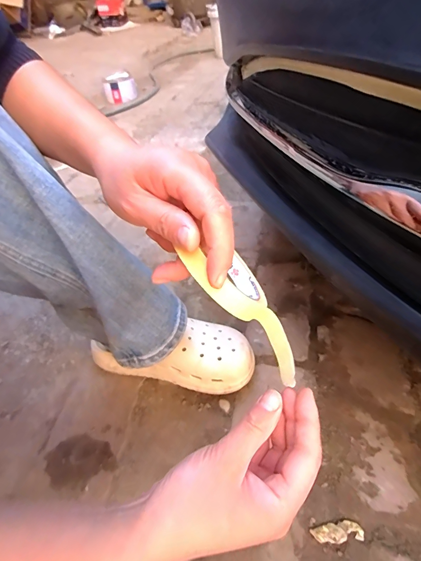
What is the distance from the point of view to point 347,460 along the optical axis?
419 mm

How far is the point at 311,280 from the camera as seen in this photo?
0.649 metres

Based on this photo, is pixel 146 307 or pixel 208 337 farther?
pixel 208 337

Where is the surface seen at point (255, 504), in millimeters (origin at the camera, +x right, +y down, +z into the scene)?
(28, 136, 209)

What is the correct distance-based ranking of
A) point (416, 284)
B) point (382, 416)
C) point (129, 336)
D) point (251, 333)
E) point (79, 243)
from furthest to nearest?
1. point (251, 333)
2. point (382, 416)
3. point (129, 336)
4. point (79, 243)
5. point (416, 284)

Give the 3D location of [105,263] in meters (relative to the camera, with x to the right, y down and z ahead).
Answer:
(-0.102, -0.017, 0.335)

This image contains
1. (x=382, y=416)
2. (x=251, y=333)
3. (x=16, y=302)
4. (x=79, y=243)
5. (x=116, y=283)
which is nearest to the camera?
(x=79, y=243)

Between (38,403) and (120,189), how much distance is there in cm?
43.2

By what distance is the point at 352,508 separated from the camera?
38.3cm

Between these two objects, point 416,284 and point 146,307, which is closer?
point 416,284

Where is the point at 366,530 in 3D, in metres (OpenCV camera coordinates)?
(0.167, 0.268, 0.367)

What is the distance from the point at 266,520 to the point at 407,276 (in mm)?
197

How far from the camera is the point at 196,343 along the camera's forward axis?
1.607ft

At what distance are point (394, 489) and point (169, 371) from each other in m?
0.310

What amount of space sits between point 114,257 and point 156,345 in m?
0.122

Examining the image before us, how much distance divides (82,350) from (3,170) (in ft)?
1.239

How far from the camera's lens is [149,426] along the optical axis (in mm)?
481

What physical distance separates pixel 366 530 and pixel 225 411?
20.4 centimetres

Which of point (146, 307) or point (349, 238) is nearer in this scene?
point (349, 238)

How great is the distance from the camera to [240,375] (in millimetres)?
479

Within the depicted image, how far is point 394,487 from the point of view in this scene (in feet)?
1.286

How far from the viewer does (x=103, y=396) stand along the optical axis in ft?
1.685

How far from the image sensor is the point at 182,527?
0.652 feet
